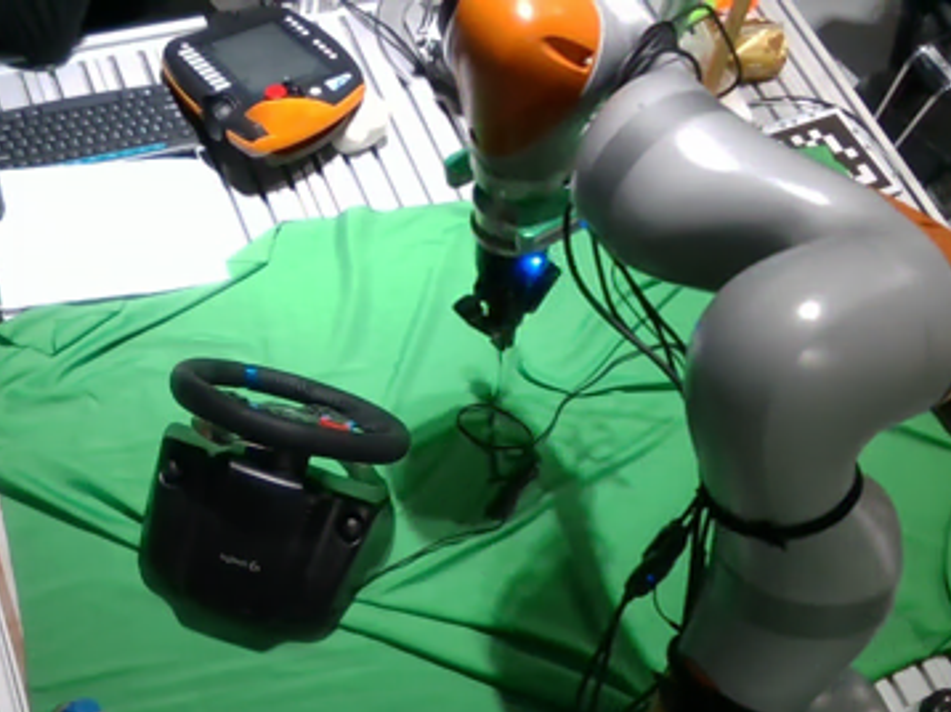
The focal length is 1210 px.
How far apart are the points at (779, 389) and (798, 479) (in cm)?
7.4
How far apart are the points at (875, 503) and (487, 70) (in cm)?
46.6
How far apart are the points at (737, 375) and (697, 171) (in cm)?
18.2
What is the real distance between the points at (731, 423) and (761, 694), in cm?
24.7
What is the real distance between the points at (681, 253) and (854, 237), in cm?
12.7
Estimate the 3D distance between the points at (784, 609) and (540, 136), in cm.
45.5
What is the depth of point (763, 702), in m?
0.91
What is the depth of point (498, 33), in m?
0.98
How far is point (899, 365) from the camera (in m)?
0.75
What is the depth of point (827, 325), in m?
0.74
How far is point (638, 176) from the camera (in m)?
0.88
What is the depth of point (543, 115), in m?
1.03
